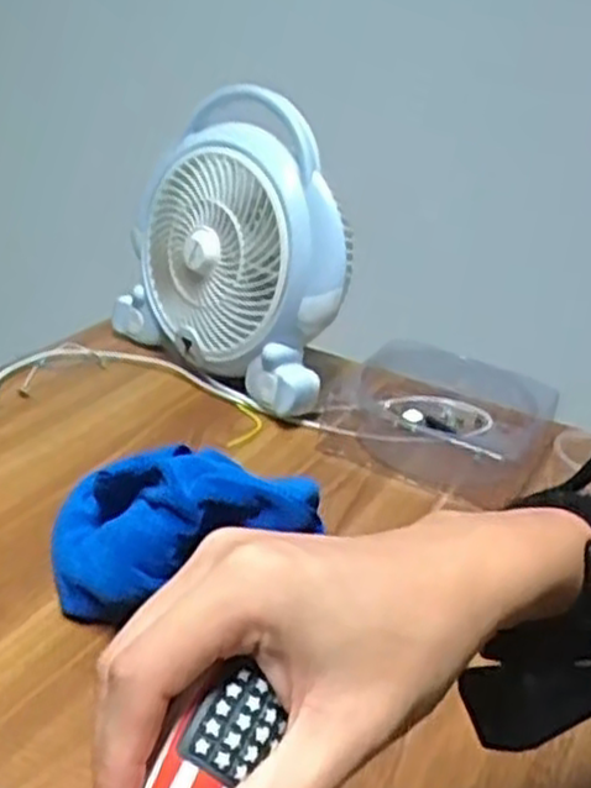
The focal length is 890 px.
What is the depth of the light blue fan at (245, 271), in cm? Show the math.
Opposite edges: (282, 95), (210, 374)
Real size ≈ 26.6 cm
Size in the image = √((282 − 210)² + (374 − 95)²) = 288 px
Depth = focal length × real size ÷ size in the image = 890 × 26.6 ÷ 288 = 82.2 cm
